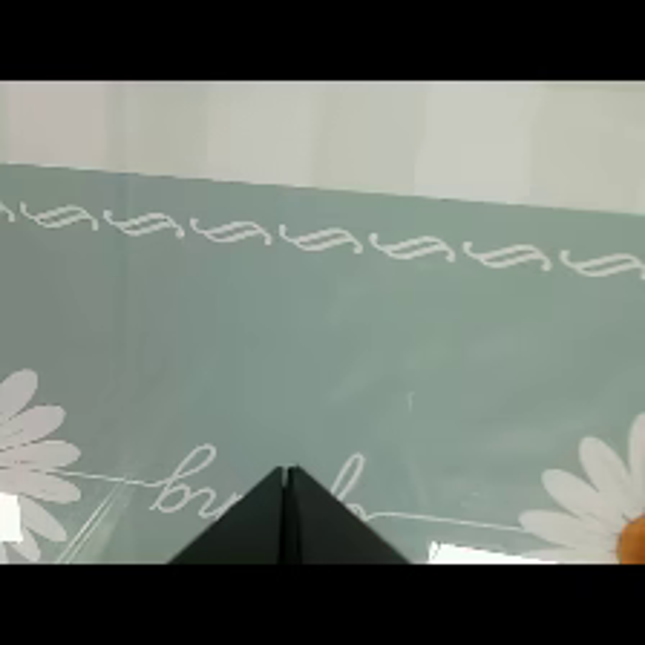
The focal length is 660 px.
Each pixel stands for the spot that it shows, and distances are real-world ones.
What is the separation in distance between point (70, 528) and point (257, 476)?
0.328 ft

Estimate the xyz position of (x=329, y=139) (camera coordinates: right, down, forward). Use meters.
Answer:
(0.019, -0.084, 0.254)

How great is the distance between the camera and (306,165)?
0.257 meters

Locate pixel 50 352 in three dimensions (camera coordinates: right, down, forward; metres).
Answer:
(-0.103, -0.003, 0.296)

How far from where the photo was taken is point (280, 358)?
0.283 meters

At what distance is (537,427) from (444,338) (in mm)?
55

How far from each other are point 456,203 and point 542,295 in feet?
0.166

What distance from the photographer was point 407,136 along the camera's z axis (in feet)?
0.821

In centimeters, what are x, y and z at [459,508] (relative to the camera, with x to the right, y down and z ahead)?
(8.0, 6.7, 29.4)

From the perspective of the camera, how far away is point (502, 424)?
280 mm

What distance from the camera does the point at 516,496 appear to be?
0.289 meters

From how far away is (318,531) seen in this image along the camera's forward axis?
147mm

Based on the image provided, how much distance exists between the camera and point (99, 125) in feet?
0.861

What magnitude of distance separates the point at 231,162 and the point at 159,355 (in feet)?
0.289

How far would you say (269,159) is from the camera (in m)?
0.258

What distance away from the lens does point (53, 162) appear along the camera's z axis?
0.269 metres

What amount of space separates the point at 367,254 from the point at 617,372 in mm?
112

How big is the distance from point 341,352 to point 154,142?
0.374 feet
